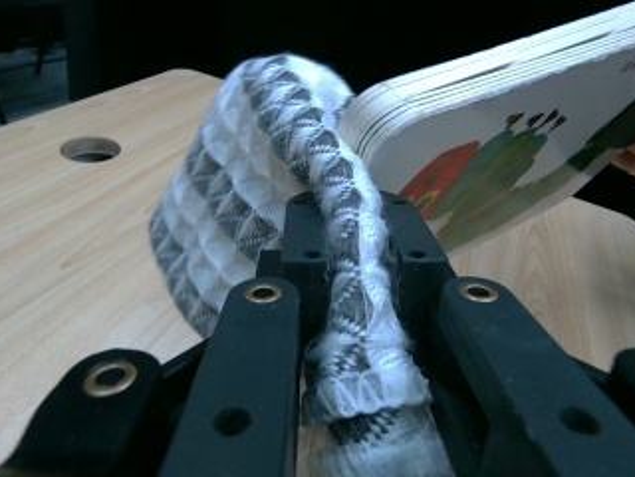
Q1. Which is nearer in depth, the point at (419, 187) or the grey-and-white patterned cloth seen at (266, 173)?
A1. I'd say the grey-and-white patterned cloth seen at (266, 173).

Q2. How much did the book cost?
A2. Can't tell from the photo.

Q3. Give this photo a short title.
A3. Gripper with Patterned Fabric and Book

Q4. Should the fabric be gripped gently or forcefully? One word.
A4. Gently

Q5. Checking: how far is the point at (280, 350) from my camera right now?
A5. Close to 62 millimeters.

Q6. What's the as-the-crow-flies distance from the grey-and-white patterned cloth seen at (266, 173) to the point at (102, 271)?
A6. They're about 200 millimeters apart.

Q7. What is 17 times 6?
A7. 17 times 6 is 102.

